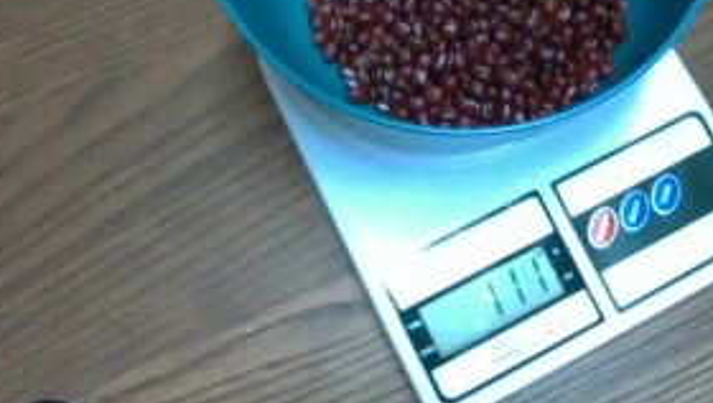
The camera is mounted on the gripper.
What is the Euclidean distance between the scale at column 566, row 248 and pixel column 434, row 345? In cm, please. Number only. 6.2
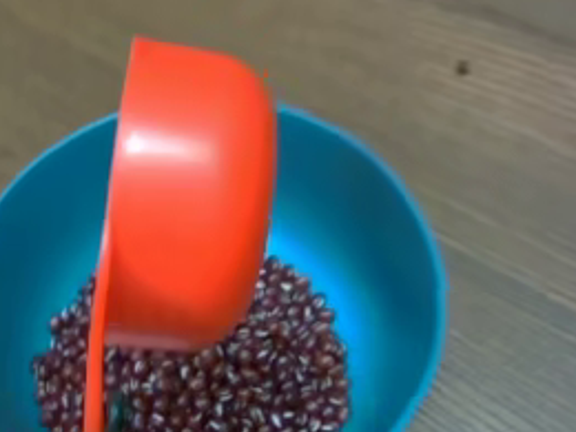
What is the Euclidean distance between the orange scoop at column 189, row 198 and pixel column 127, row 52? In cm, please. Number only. 37.3
